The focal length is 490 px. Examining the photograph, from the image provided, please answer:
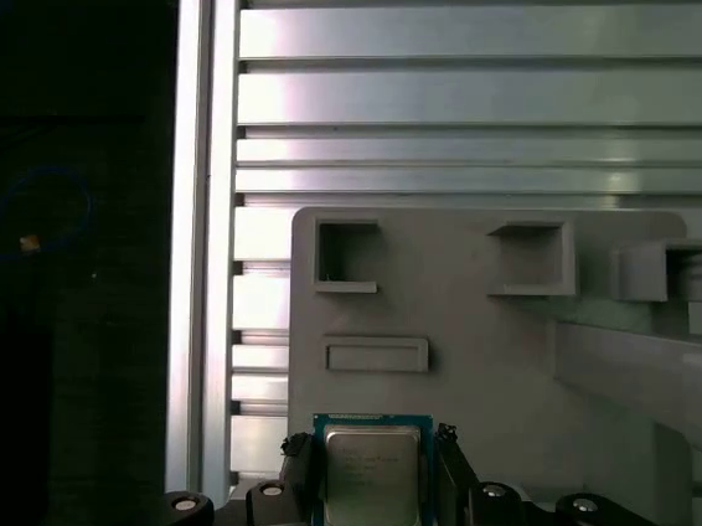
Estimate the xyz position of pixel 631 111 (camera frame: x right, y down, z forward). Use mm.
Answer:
(162, -88, 283)

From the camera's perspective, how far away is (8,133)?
3.886 feet

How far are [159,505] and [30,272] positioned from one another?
130.9cm

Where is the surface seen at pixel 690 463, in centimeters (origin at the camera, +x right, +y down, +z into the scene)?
(18.4, 10.8, 26.6)

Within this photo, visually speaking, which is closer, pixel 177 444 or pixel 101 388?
pixel 177 444

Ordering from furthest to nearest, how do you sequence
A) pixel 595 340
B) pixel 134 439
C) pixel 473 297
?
pixel 134 439
pixel 473 297
pixel 595 340

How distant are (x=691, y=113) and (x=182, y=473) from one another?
0.359 meters

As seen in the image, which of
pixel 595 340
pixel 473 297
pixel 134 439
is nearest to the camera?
pixel 595 340

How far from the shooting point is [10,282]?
1.179 meters

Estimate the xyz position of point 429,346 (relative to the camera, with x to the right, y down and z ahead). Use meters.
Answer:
(0.043, 0.046, 0.272)

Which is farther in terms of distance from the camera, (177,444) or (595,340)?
(177,444)

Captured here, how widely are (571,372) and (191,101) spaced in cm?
26.0

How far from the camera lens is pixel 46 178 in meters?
1.194

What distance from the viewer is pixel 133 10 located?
1.204 m

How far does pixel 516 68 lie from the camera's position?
0.941 ft

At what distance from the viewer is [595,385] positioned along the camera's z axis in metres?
0.220

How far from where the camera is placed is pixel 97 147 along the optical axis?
3.909 ft

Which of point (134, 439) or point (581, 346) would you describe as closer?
point (581, 346)

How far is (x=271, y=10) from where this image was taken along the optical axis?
0.964ft

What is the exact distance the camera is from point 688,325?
273mm

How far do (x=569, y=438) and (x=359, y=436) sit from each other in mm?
170

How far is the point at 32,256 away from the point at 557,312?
1.279 meters

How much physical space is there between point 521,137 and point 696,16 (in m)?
0.123
